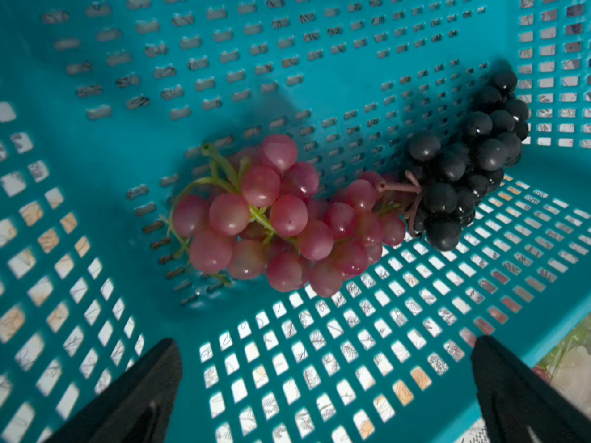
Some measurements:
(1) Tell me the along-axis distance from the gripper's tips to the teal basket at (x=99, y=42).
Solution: 0.075 m
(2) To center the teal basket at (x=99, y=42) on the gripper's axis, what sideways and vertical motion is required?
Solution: left 0.093 m and up 0.079 m
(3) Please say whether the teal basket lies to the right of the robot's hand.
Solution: nope
